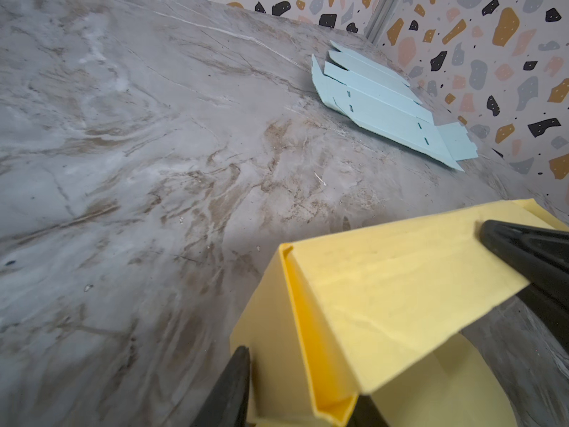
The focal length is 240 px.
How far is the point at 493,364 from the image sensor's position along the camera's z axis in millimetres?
195

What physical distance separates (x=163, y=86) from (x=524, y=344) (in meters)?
0.429

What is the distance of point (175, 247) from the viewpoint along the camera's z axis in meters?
0.163

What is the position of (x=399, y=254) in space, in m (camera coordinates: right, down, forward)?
(0.041, 0.014, 0.085)

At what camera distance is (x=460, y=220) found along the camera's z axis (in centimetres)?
10.9

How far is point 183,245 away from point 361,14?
768mm

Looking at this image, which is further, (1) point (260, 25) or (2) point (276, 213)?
(1) point (260, 25)

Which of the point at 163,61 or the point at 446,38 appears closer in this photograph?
the point at 163,61

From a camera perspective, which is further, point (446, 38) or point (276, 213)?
point (446, 38)

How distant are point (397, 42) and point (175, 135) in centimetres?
72.1

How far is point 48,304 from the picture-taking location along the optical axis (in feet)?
0.405

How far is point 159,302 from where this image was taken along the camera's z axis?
0.461 ft

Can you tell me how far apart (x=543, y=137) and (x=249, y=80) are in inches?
24.36

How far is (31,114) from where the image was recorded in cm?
18.5

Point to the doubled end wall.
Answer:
[305,332]

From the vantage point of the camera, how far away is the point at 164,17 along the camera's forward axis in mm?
343

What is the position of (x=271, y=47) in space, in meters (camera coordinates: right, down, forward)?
(-0.022, -0.255, 0.412)

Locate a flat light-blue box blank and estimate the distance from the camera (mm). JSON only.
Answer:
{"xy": [387, 103], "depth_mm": 446}

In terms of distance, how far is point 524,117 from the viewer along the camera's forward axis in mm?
521
